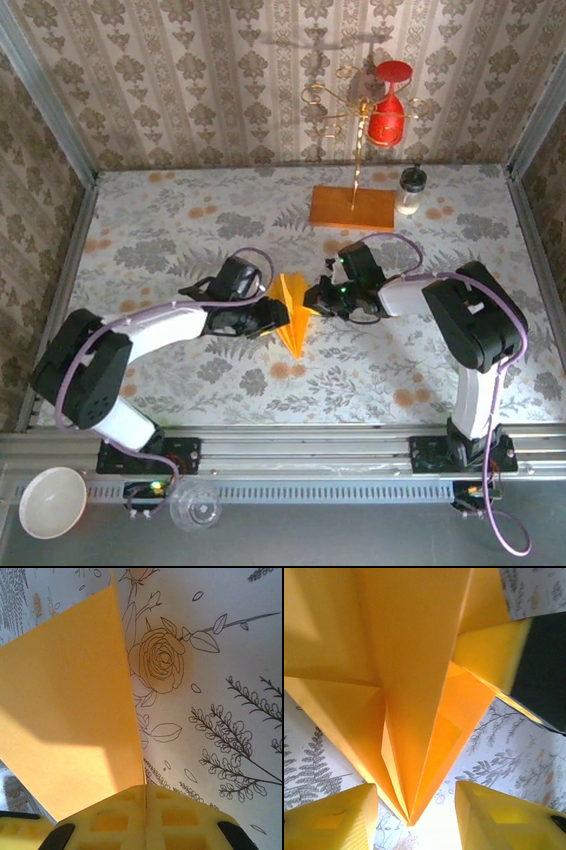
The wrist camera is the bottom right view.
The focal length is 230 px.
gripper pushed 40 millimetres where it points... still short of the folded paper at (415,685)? No.
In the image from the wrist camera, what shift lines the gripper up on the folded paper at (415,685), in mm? Left by 0 millimetres, up by 40 millimetres.
